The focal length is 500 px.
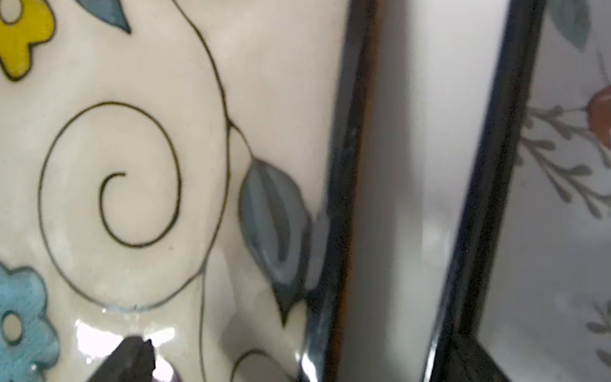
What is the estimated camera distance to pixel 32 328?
5.31 inches

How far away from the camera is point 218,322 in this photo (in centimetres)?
11.0

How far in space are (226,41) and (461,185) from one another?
2.06 inches

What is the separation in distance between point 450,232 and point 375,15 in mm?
37

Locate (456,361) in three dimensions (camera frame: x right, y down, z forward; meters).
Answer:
(0.026, 0.026, 0.094)

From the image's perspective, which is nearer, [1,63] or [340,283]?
[340,283]

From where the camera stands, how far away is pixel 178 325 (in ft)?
0.38

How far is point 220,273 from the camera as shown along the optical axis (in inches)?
4.26

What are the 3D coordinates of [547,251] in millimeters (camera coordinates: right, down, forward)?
(52, 11, 113)

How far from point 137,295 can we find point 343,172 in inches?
2.33

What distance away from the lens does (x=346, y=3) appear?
0.283 feet

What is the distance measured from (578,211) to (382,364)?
0.168ft

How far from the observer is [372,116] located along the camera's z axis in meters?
0.09

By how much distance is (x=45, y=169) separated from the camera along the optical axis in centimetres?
12.6

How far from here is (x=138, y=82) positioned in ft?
0.36

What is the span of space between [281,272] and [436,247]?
3.0 cm

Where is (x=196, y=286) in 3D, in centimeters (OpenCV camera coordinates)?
(-2.3, 1.8, 11.2)

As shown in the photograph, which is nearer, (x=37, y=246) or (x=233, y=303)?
(x=233, y=303)

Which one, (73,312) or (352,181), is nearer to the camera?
(352,181)

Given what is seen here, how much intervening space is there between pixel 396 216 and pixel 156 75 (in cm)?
5.9

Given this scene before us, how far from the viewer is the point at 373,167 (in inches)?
3.59
